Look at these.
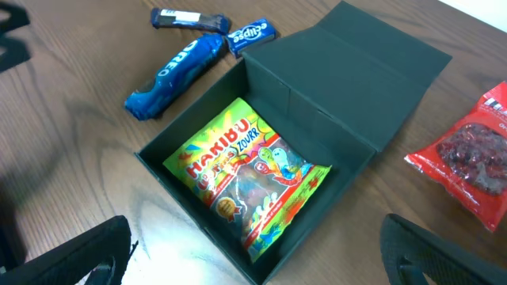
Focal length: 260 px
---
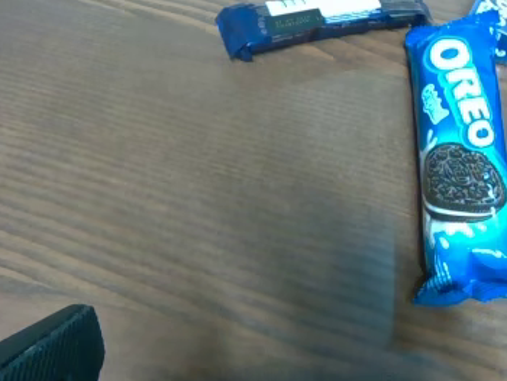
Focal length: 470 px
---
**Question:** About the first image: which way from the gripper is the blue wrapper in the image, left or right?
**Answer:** left

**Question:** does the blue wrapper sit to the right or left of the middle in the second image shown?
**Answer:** right

